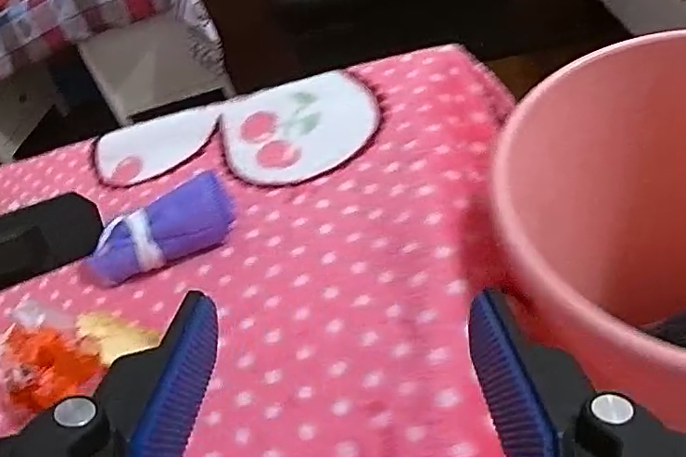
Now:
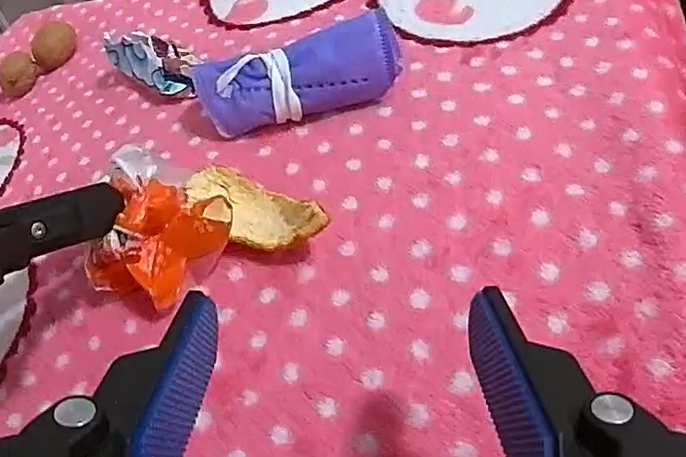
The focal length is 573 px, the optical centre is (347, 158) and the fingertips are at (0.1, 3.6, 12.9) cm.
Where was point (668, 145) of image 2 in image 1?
[439, 252]
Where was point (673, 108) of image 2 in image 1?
[449, 217]
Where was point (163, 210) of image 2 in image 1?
[52, 349]
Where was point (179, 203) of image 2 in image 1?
[63, 343]
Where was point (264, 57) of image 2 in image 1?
[128, 218]
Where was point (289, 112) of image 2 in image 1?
[151, 262]
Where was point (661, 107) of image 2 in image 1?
[438, 219]
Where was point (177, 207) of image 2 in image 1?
[61, 346]
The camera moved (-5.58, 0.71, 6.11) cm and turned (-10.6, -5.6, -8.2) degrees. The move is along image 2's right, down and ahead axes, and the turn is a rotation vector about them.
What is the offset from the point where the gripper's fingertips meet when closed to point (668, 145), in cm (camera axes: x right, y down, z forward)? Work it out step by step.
Match in image 1: (439, 252)
Lens distortion: too large to triangulate
Depth by eye ≈ 18.5 cm
Right of the camera ≈ 11.7 cm
Down from the camera ≈ -0.5 cm
From the fingertips = (right, down, depth) - fingertips = (11.7, -0.5, 18.5) - (0.1, 3.6, 12.9) = (11.6, -4.1, 5.6) cm
Between the fingers? no
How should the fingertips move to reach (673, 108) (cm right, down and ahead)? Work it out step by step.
Match in image 1: (449, 217)
Lens distortion: too large to triangulate
Depth by eye ≈ 19.7 cm
Right of the camera ≈ 12.7 cm
Down from the camera ≈ -1.9 cm
From the fingertips = (right, down, depth) - fingertips = (12.7, -1.9, 19.7) - (0.1, 3.6, 12.9) = (12.6, -5.5, 6.8) cm
Between the fingers? no
